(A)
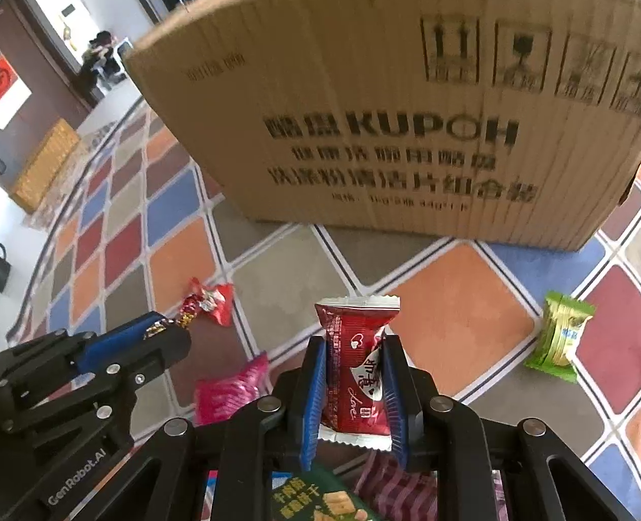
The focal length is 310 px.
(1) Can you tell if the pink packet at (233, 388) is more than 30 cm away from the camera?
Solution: nope
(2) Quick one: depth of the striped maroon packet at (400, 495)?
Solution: 11.4 cm
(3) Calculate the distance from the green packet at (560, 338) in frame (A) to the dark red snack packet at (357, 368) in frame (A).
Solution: 10.2 cm
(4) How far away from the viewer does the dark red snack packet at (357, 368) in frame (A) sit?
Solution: 10.7 cm
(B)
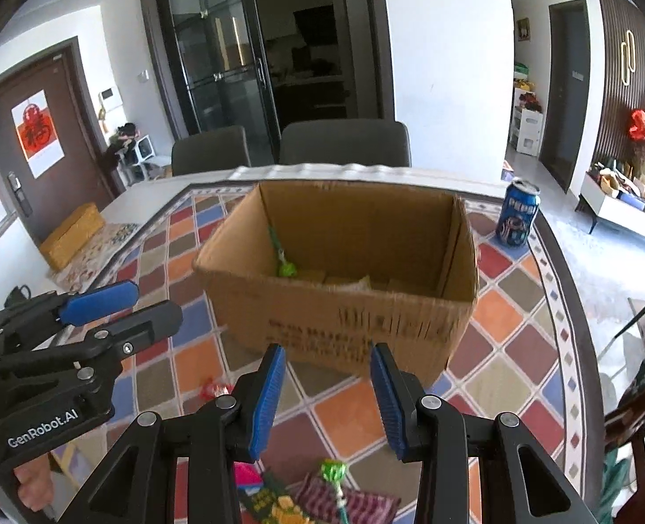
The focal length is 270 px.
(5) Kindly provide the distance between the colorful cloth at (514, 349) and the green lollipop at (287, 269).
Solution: 32.2 cm
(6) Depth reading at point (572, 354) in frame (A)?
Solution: 10.9 cm
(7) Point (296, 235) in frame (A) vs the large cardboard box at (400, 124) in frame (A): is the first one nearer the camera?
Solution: nope
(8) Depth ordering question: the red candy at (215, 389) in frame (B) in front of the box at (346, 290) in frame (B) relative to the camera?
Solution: nope
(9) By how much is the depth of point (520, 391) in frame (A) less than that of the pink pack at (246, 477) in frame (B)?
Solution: 6.5 cm
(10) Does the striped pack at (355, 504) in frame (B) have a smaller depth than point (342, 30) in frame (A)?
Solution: nope
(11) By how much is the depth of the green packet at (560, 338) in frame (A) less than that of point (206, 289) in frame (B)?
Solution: 12.3 cm
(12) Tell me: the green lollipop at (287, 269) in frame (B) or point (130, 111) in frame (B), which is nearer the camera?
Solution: the green lollipop at (287, 269) in frame (B)
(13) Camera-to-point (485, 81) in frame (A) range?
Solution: 7.5 cm
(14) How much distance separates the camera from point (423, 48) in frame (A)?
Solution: 7.4 cm
